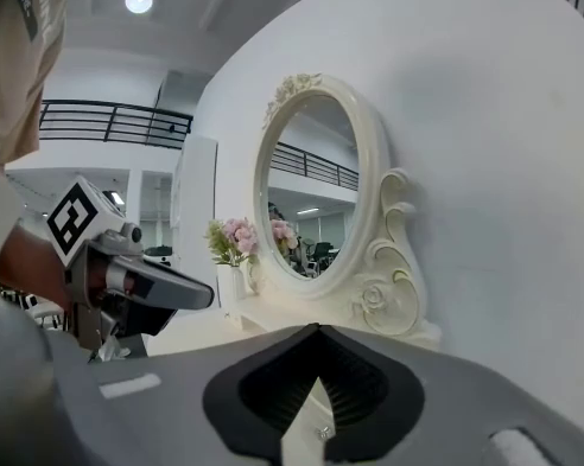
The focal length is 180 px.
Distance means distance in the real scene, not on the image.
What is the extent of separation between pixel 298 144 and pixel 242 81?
97.8 cm

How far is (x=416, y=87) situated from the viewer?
26.9 centimetres

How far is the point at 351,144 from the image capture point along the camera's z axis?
39.0cm

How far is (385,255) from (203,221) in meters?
1.279

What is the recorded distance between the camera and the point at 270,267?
0.612 m

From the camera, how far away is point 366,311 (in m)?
0.315

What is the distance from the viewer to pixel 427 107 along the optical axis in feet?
0.848

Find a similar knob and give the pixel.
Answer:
(324,429)

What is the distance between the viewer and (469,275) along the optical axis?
21.6 centimetres

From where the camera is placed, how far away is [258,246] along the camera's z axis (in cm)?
64.7

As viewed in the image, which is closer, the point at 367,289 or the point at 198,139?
the point at 367,289

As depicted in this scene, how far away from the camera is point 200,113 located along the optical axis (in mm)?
2376

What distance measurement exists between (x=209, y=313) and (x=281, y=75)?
1.103 metres

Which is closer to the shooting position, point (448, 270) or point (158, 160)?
point (448, 270)

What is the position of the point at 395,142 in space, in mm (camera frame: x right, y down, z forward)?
(213, -195, 320)

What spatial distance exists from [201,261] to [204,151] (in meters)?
0.825

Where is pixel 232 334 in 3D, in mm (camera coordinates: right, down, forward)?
(-209, 337, 550)

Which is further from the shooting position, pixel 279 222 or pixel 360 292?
pixel 279 222
